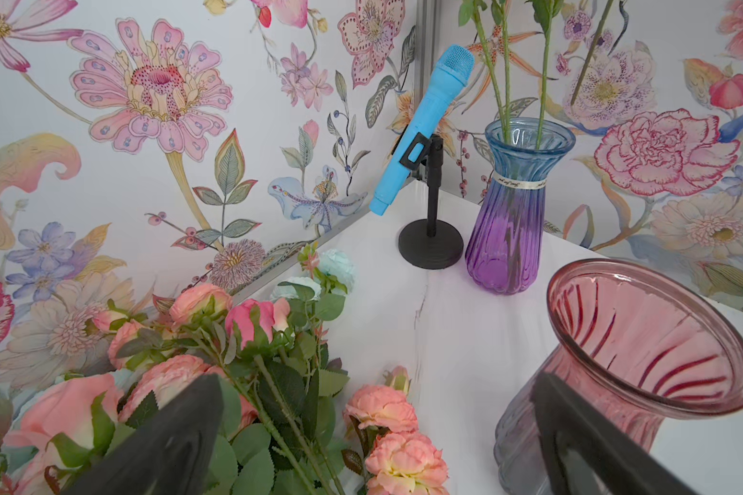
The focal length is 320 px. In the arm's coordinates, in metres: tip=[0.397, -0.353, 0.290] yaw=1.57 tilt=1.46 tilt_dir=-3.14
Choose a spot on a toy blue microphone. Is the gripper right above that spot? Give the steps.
Toy blue microphone: pixel (426, 130)
Spot straight below the gripper: below the picture
Error right in the picture ≈ 0.061 m
Error up in the picture ≈ 0.359 m
Picture right, in the arm's axes = (cos(yaw), sin(yaw)) = (cos(1.57), sin(1.57)) = (0.001, 1.000)
Picture up, in the arm's axes = (-sin(yaw), cos(yaw)) = (-1.000, 0.001)
Move = error right · picture right + error up · picture up = 0.061 · (0.001, 1.000) + 0.359 · (-1.000, 0.001) = (-0.359, 0.061) m
Goal = tip + move = (0.397, -0.353) + (-0.359, 0.061) = (0.038, -0.292) m
Distance to move = √((-0.359)² + 0.061²) = 0.364 m
Lined up (within 0.02 m)? 0.364 ≥ 0.02, so no
